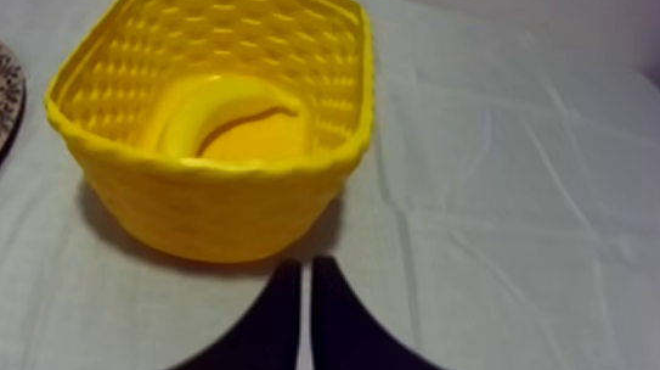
What's the camera's distance to the spot at (37,281), in cm? Return JSON.
Answer: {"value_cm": 25.2}
Distance from camera to the spot at (646,60) minus distance to the spot at (82,352): what is it, in cm? Return JSON.
Answer: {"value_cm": 44.9}
Does the spot at (161,331) or the spot at (540,169) sit farther from the camera? Return JSON.
Answer: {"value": "spot at (540,169)"}
How far is the spot at (16,111) to the spot at (540,169), in cm? Return JSON.
Answer: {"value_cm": 47.9}
Does the spot at (16,111) fall at a range of less than 60cm from the camera? Return JSON.
Answer: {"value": true}
what depth is the spot at (33,309) at
I need it in cm. Return JSON.
Answer: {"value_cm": 23.9}
